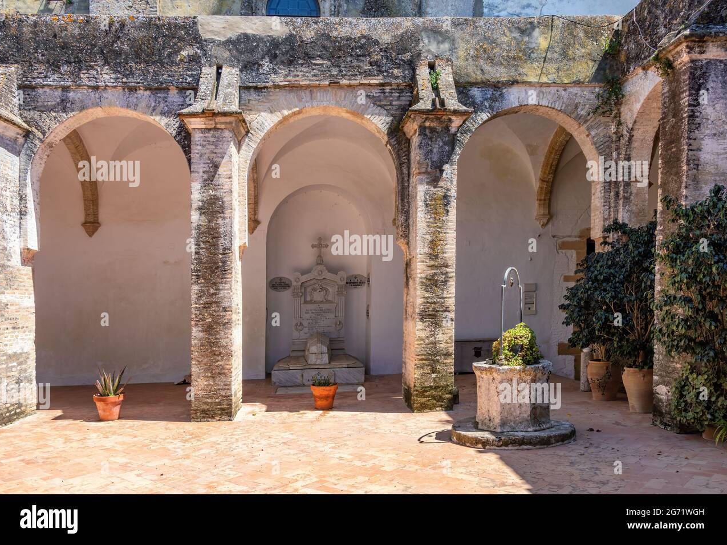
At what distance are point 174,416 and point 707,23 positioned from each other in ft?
29.1

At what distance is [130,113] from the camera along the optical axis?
28.3ft

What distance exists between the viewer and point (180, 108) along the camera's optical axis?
859cm

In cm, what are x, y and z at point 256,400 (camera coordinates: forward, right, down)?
(992, -182, 219)

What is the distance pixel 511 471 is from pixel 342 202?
867 centimetres

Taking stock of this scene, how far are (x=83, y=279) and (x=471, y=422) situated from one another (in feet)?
28.0

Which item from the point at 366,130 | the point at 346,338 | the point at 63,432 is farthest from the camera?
the point at 346,338

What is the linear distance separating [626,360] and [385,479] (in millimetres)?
4686

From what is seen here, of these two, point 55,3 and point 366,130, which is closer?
point 366,130

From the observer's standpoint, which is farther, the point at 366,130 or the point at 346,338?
the point at 346,338

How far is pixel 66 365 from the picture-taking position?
11.7 metres

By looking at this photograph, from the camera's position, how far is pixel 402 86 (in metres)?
8.91

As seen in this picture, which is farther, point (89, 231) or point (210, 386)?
point (89, 231)

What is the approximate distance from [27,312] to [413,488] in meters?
6.49

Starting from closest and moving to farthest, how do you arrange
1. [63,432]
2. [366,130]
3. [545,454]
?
1. [545,454]
2. [63,432]
3. [366,130]

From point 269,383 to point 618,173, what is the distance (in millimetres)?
7450

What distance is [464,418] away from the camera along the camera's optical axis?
8066 mm

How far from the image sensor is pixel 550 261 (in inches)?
502

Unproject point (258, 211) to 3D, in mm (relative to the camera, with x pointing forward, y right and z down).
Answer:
(12198, -2218, -1289)

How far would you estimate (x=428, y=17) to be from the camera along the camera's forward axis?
8862 mm

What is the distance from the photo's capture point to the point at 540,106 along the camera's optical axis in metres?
9.04

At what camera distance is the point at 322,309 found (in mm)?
13068

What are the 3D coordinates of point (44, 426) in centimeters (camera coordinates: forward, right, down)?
(825, -454, 219)
